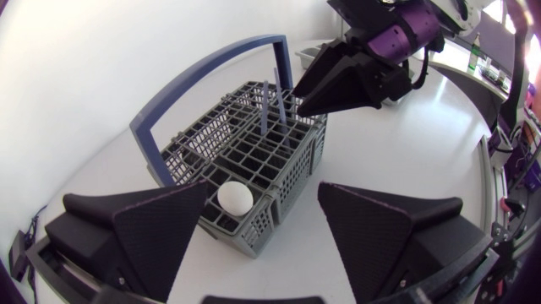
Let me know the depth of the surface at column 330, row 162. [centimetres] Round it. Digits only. 32
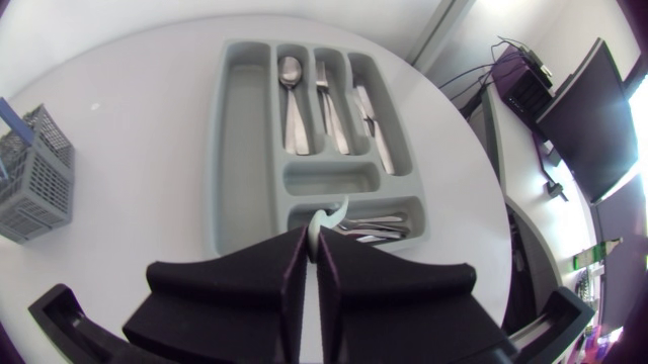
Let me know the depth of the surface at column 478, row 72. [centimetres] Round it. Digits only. 90
